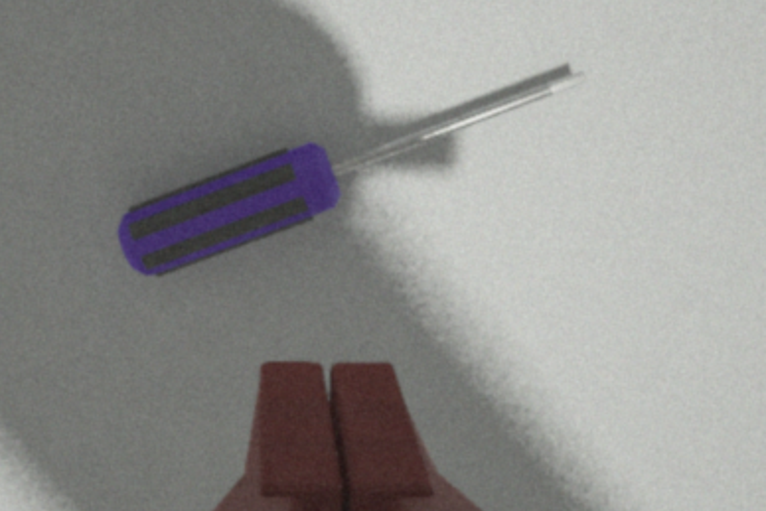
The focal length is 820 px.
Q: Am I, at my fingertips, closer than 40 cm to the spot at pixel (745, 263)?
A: Yes.
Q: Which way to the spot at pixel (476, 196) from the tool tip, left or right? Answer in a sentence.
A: The spot at pixel (476, 196) lies to the gripper's right.
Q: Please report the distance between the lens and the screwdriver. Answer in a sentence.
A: The estimated depth of the screwdriver from the camera is 22.8 cm.
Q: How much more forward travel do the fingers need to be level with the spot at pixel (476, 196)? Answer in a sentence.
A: In the pointing direction, the distance still to close between the jaws and the spot at pixel (476, 196) is 13.7 cm.
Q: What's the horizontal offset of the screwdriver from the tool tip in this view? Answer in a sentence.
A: Compared with the fingertips, the screwdriver sits off to the side by 0.7 cm to the left.
